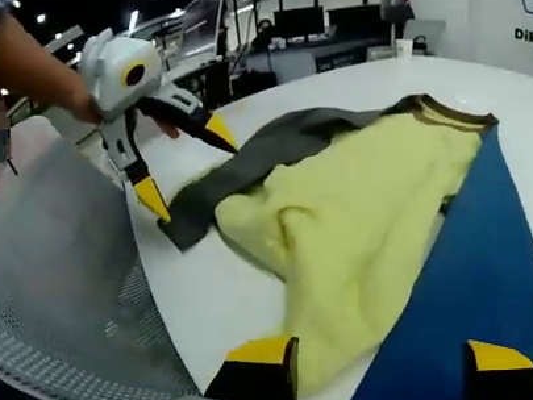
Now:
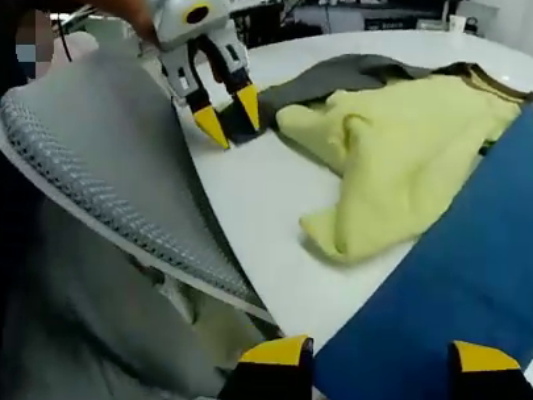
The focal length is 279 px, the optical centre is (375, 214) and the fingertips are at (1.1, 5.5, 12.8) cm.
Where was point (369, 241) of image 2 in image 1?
[316, 373]
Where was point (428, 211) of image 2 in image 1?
[383, 317]
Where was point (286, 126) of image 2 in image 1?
[225, 225]
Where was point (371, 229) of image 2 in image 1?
[317, 358]
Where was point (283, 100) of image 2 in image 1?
[221, 191]
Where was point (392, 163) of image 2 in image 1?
[339, 257]
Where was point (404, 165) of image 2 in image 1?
[353, 255]
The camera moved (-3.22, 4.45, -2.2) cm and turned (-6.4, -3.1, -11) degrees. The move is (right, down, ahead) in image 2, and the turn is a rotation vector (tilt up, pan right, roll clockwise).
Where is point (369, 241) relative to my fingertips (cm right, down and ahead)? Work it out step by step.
Match in image 1: (316, 373)
Lens distortion: too large to triangulate
Estimated depth: about 16.4 cm
Right of the camera = (x - centre x) * depth / focal length = (369 - 375) * 16.4 / 279 = -0.4 cm
Down from the camera = (y - centre y) * depth / focal length = (241 - 214) * 16.4 / 279 = 1.6 cm
From the fingertips = (right, down, depth) - fingertips = (-0.4, 1.6, 16.4) - (1.1, 5.5, 12.8) = (-1.5, -3.9, 3.6) cm
Between the fingers? no
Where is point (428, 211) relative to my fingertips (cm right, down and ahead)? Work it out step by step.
Match in image 1: (383, 317)
Lens distortion: small
Corrected for the turn = (383, 317) rotated by (6.4, 3.1, 11) degrees = (381, 284)
Shift in y = 284 - 211 = 73 px
Pixels from centre = 284 - 214 = 70 px
Depth = (focal length * move down - pixels from centre * move ahead) / shift = (279 * 4.45 - 70 * (-2.2)) / 73 = (1241.55 - (-154)) / 73 = 1395.55 / 73 = 19.1 cm
Right of the camera = (x - centre x) * depth / focal length = (428 - 375) * 19.1 / 279 = 3.6 cm
Down from the camera = (y - centre y) * depth / focal length = (211 - 214) * 19.1 / 279 = -0.2 cm
From the fingertips = (right, down, depth) - fingertips = (3.6, -0.2, 19.1) - (1.1, 5.5, 12.8) = (2.5, -5.7, 6.3) cm
Between the fingers? no
